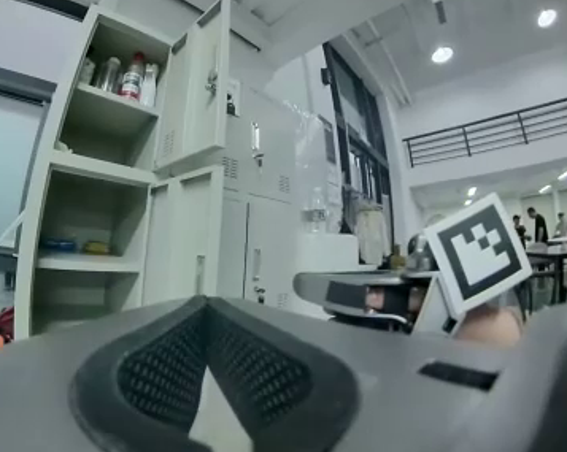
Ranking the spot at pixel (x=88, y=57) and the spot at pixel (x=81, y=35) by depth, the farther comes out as the spot at pixel (x=88, y=57).
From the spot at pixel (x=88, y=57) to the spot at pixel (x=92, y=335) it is 774 mm.
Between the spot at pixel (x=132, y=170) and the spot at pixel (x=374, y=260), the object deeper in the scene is the spot at pixel (x=374, y=260).
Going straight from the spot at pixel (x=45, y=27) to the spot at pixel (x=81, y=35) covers 1060 mm.
